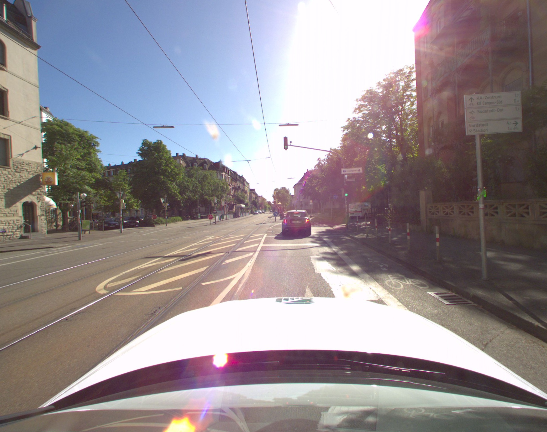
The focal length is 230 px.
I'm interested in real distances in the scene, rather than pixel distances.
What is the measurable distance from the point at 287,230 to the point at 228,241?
3.22 m

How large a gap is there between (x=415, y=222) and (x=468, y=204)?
3.58 meters

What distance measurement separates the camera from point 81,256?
32.8 ft

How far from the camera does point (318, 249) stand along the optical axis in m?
8.57

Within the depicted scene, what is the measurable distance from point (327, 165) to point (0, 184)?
35405 millimetres

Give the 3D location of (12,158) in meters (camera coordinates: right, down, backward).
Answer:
(-18.68, -4.14, -18.14)

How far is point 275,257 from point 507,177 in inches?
571

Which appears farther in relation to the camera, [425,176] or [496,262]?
[425,176]

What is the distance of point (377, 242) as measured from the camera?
9190mm

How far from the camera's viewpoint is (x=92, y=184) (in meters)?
32.9

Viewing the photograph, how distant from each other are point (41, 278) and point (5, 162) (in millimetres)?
18337

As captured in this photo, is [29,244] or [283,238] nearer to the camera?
[283,238]

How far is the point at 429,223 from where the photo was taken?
10347mm

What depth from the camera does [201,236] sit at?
15.0 meters

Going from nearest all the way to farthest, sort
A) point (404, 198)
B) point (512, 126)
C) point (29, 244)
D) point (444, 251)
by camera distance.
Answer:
point (512, 126) < point (444, 251) < point (404, 198) < point (29, 244)

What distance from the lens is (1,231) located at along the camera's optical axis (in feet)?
53.9

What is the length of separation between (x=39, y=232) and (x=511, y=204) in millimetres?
28942

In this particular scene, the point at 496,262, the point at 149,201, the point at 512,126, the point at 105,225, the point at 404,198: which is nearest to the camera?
the point at 512,126

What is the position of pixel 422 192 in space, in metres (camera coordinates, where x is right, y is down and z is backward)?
(7.27, -1.13, -10.72)

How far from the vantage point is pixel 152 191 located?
123 feet

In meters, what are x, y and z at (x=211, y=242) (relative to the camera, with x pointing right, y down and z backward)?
(-2.95, 1.25, -11.48)

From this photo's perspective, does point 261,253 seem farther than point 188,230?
No

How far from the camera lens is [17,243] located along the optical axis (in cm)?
1599
